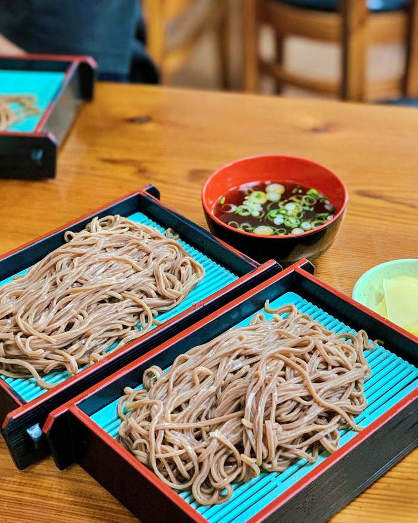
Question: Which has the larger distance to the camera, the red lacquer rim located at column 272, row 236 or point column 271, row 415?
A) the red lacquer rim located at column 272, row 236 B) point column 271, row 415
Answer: A

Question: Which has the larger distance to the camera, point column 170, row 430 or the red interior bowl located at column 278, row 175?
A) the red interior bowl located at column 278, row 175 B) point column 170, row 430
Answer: A

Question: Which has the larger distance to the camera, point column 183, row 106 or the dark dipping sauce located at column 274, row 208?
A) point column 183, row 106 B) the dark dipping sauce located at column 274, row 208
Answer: A

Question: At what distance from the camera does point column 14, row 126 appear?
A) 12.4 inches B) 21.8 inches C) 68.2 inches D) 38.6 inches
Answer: D

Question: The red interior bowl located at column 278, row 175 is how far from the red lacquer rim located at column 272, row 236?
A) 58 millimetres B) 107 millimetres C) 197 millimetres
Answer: B

